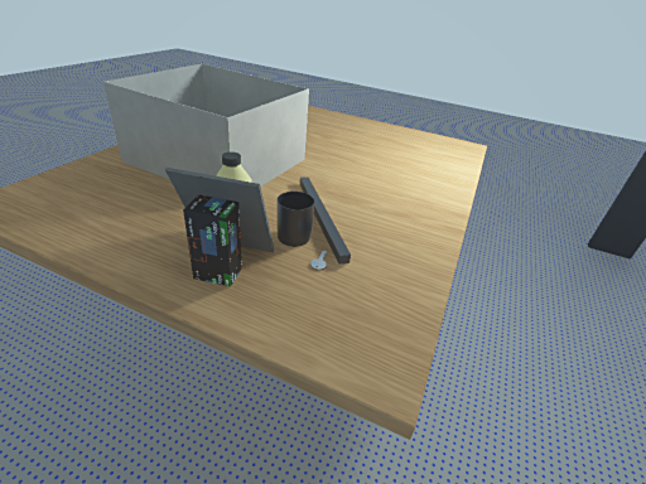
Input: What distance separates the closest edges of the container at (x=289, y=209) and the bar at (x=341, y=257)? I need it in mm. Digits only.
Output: 28
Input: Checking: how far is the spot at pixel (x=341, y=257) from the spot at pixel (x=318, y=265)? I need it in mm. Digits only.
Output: 41
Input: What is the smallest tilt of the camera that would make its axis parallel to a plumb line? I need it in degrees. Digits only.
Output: 54
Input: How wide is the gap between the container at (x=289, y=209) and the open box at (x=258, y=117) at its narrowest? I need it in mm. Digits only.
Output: 135
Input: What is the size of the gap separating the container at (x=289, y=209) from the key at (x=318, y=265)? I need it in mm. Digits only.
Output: 37
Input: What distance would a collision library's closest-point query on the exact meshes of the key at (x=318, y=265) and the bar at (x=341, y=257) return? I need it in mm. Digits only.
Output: 12
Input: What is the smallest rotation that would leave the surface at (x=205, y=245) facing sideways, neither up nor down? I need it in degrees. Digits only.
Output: 0
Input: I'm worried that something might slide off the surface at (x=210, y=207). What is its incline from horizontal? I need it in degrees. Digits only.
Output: 1
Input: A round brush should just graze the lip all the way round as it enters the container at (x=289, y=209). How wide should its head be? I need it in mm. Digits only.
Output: 64
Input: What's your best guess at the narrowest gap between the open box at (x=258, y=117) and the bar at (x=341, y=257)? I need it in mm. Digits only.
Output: 64
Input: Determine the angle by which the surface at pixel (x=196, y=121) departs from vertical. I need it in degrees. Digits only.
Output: 0
